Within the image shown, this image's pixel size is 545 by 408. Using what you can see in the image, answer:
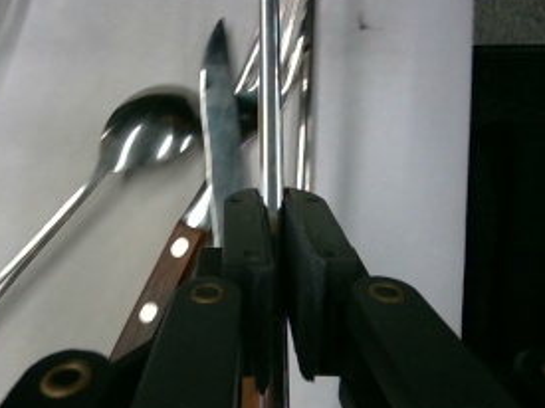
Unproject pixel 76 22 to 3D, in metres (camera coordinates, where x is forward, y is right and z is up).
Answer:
(0.207, -0.099, 0.092)

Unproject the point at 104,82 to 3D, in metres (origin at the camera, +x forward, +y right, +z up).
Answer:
(0.197, -0.080, 0.058)

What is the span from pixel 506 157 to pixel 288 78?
0.142 m

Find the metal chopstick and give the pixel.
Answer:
(270,76)

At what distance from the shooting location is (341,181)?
0.175 m

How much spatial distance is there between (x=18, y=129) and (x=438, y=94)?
0.190 metres

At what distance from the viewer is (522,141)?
255 mm

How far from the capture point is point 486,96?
1.044 ft

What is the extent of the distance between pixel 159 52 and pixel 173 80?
17mm

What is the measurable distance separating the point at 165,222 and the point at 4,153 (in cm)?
8.8

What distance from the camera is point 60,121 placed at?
193 mm

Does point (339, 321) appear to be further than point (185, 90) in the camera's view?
No

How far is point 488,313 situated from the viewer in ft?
0.703

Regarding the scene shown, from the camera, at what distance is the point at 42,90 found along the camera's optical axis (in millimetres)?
199

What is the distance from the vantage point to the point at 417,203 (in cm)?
17.1

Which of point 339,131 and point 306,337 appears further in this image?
point 339,131

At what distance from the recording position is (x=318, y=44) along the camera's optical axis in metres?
0.193

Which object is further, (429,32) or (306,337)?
(429,32)
